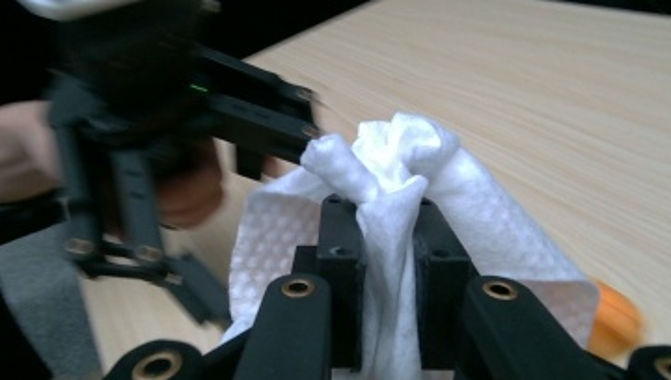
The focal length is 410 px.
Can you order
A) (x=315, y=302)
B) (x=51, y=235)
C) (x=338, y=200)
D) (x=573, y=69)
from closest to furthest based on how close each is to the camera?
1. (x=315, y=302)
2. (x=338, y=200)
3. (x=573, y=69)
4. (x=51, y=235)

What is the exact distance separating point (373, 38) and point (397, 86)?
14.0 centimetres

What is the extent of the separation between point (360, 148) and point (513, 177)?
22.1cm

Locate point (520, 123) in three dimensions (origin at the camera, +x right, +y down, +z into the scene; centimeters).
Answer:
(15.5, -5.5, 33.8)

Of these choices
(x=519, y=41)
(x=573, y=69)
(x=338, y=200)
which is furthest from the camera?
(x=519, y=41)

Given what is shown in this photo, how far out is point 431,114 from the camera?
14.63 inches

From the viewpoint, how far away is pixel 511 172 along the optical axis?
11.65 inches

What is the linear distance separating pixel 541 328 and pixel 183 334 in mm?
235

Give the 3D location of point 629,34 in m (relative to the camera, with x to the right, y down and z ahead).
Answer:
(0.301, -0.160, 0.415)

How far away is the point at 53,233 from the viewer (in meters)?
1.45

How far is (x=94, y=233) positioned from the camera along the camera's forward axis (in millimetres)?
135

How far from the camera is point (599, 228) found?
0.25 meters

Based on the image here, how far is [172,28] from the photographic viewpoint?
14.5 cm

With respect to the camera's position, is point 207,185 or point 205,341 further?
point 205,341

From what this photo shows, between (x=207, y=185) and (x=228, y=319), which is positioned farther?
(x=207, y=185)

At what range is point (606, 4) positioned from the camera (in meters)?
1.47

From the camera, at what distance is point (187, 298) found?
13.5 cm

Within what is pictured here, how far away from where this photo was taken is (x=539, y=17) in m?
0.48

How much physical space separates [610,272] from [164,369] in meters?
0.24

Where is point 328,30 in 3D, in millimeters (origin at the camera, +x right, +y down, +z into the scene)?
(-9, -228, 582)

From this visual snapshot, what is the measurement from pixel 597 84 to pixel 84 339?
4.124 ft

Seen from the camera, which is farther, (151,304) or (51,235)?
(51,235)

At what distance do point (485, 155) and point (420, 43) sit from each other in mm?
230
